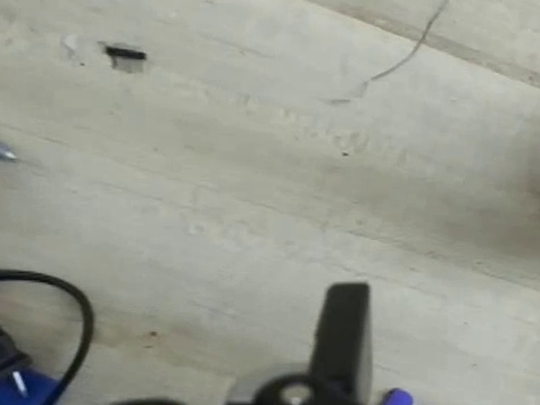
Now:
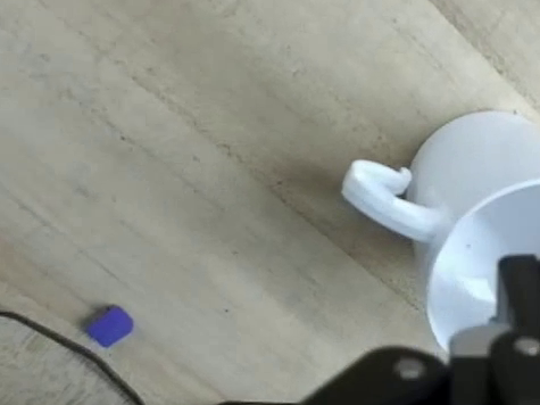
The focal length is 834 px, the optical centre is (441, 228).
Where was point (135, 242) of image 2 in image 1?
[393, 341]
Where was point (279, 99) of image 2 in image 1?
[457, 205]
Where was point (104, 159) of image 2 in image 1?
hidden
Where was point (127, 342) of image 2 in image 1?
out of view
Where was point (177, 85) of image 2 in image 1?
[383, 224]
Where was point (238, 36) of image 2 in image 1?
[412, 174]
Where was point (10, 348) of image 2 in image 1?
out of view
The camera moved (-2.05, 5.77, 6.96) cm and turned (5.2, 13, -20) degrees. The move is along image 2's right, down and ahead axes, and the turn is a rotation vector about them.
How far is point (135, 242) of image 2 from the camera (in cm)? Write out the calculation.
Match in image 1: (393, 341)
Lens distortion: small
Without the rotation = (393, 341) rotated by (-5.2, -13, 20) degrees = (146, 366)
Disparity in y = 366 - 242 = 124 px
Pixels from centre = 366 - 228 = 138 px
Depth = (focal length * move down - pixels from centre * move ahead) / disparity = (834 * 5.77 - 138 * 6.96) / 124 = (4812.18 - 960.48) / 124 = 3851.7 / 124 = 31.1 cm
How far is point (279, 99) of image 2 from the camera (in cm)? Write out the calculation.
Match in image 1: (457, 205)
Lens distortion: small
Without the rotation = (457, 205) rotated by (-5.2, -13, 20) degrees = (263, 254)
Disparity in y = 254 - 99 = 155 px
Pixels from centre = 254 - 228 = 26 px
Depth = (focal length * move down - pixels from centre * move ahead) / disparity = (834 * 5.77 - 26 * 6.96) / 155 = (4812.18 - 180.96) / 155 = 4631.22 / 155 = 29.9 cm
